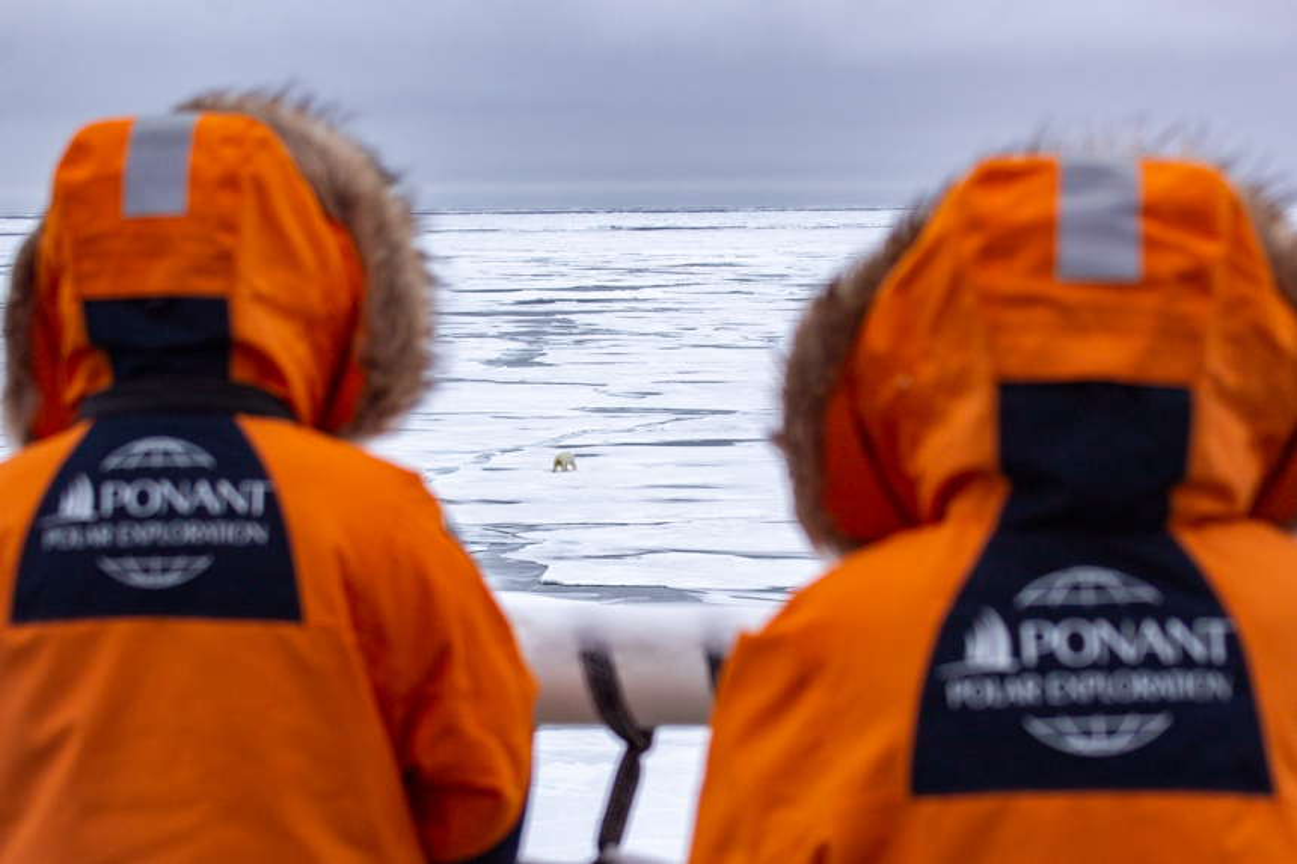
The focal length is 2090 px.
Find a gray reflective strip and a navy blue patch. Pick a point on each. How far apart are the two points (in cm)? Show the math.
Gray reflective strip: at (1098, 222), depth ≈ 135.1 cm
Navy blue patch: at (1088, 618), depth ≈ 134.0 cm
Gap across the image ≈ 25.6 cm
Depth gap = 135.1 − 134.0 = 1.1 cm
Total distance = √(gap across the image² + depth gap²) = √(25.6² + 1.1²) = 25.6 cm
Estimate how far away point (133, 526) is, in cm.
157.9
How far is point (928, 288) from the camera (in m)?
1.398
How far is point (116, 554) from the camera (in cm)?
158.0
